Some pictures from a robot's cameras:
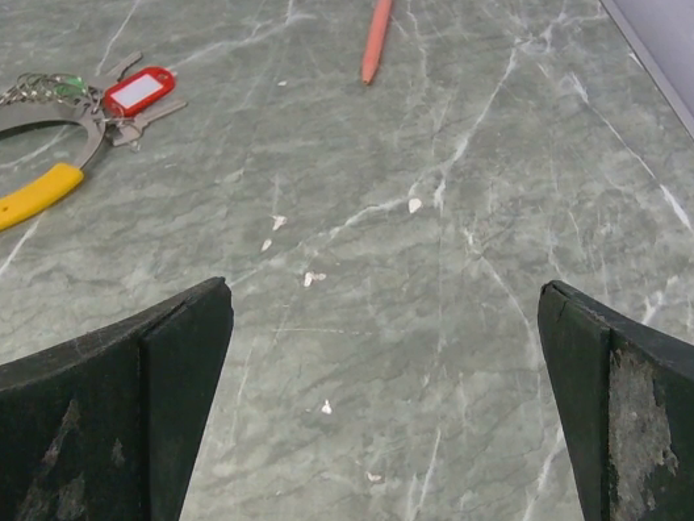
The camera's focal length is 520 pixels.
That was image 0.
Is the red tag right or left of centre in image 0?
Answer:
left
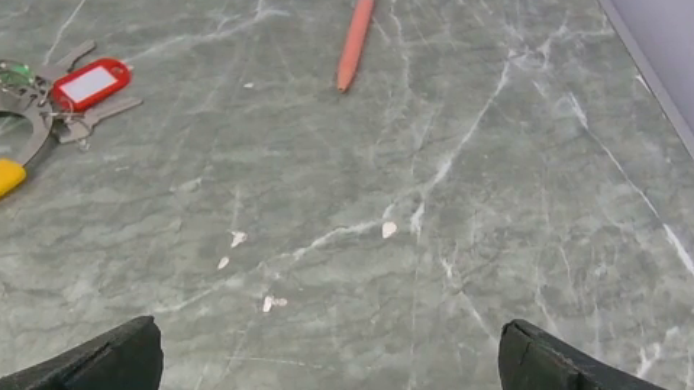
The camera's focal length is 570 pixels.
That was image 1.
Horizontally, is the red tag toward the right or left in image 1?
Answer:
left
